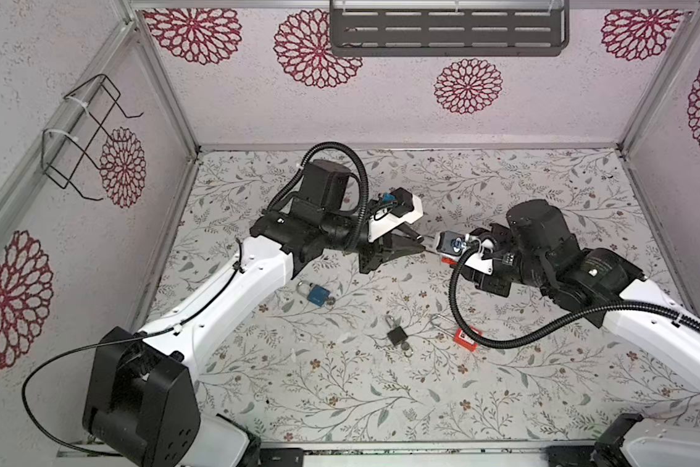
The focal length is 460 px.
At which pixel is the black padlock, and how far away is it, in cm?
(397, 334), 90.7 cm
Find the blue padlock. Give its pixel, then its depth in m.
(318, 295), 0.957 m
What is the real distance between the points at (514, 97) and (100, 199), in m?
0.931
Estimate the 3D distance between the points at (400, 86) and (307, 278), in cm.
51.4
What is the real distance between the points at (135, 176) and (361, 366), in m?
0.640
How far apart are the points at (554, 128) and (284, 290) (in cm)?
82.1
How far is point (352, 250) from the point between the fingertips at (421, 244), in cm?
12.3
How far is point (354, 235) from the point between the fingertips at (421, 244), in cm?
12.8
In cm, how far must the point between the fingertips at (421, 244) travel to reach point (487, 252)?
13.3
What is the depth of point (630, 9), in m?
0.990
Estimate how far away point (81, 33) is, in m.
0.832
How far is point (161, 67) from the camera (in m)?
1.060
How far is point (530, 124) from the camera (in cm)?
124.4
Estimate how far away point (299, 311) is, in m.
0.947
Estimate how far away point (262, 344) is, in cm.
90.0
